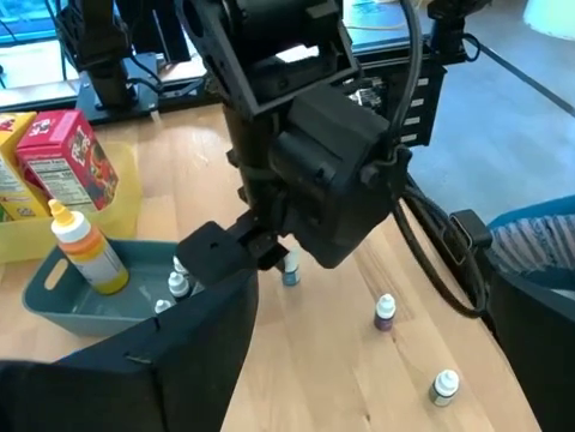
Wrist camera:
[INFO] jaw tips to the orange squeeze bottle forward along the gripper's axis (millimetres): 230
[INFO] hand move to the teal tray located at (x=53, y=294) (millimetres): 284 left, 139 down and 226 forward
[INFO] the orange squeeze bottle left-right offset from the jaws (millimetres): 247 left
